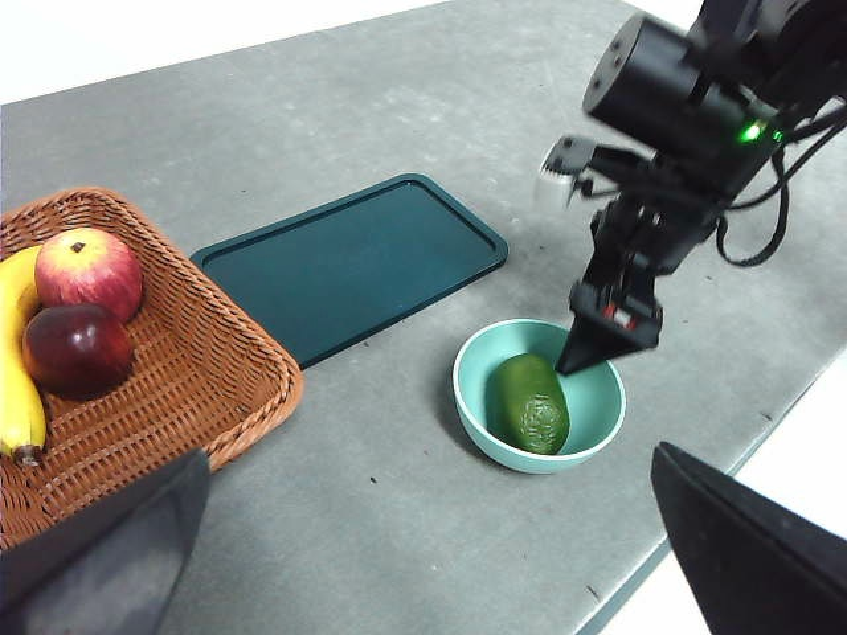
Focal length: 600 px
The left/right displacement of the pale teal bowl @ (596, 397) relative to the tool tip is 4.7 inches right.
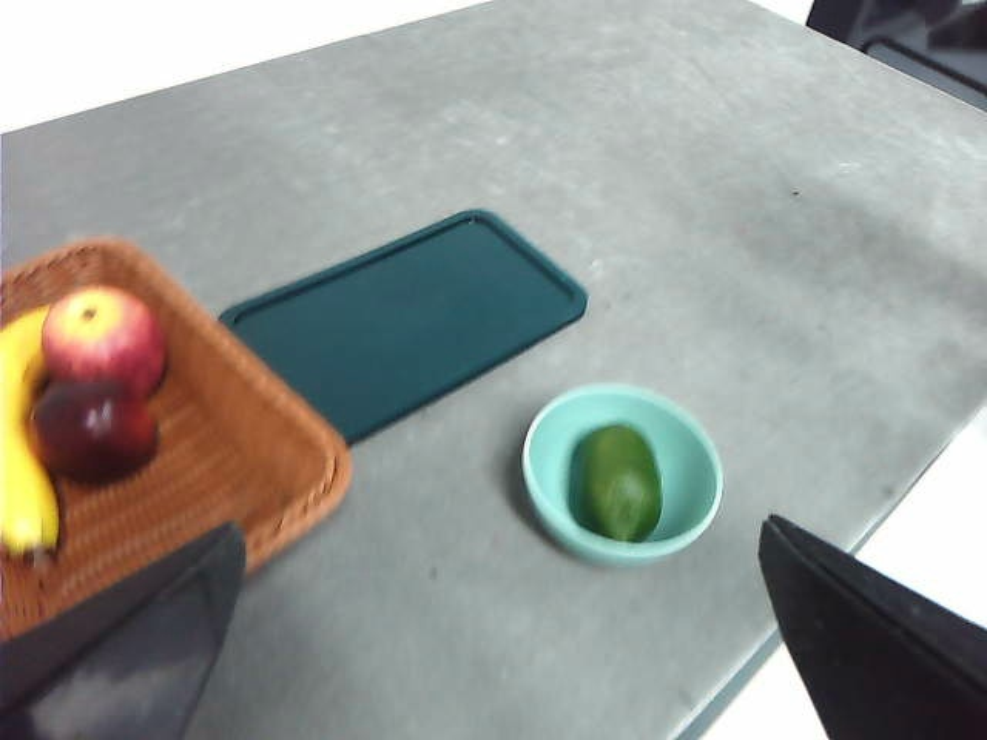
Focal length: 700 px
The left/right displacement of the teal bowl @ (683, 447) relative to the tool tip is 4.6 inches right.
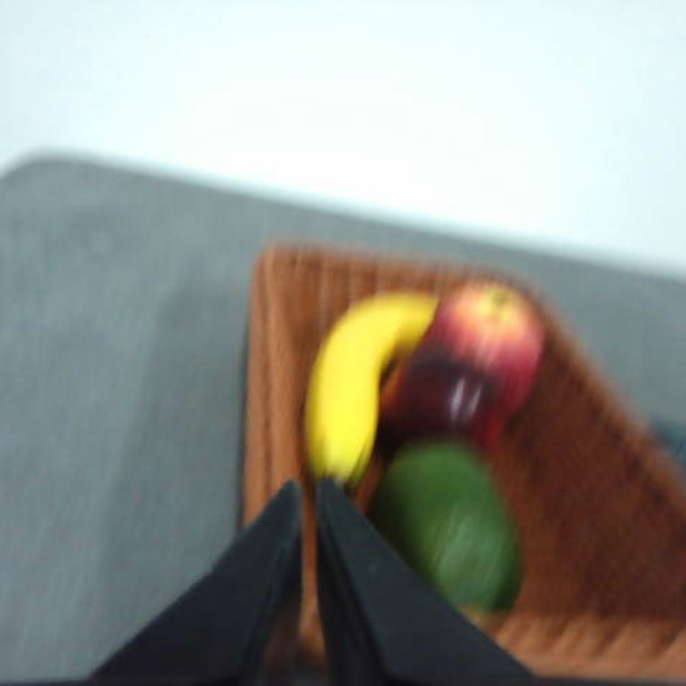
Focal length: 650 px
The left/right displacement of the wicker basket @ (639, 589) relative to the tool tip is 5.5 inches right.
